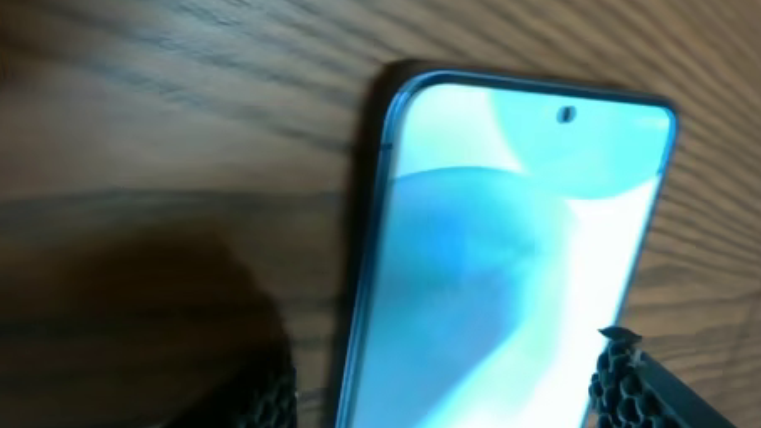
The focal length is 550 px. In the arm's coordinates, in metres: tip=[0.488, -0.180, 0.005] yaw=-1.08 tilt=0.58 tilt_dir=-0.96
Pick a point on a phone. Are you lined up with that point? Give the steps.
Phone: at (522, 160)
Where the gripper would land: (400, 347)
Offset right in the picture ~ 0.025 m
Offset up in the picture ~ 0.033 m
Picture right, in the arm's axes = (cos(yaw), sin(yaw)) = (cos(-1.08), sin(-1.08)) = (0.471, -0.882)
Picture up, in the arm's axes = (-sin(yaw), cos(yaw)) = (0.882, 0.471)
Move = offset right * picture right + offset up * picture up = 0.025 * (0.471, -0.882) + 0.033 * (0.882, 0.471) = (0.041, -0.007) m
New position = tip + move = (0.488, -0.180) + (0.041, -0.007) = (0.529, -0.187) m
Length of the move = sqrt(0.041**2 + (-0.007)**2) = 0.042 m
Lined up (within 0.02 m)? 0.042 >= 0.02, so no
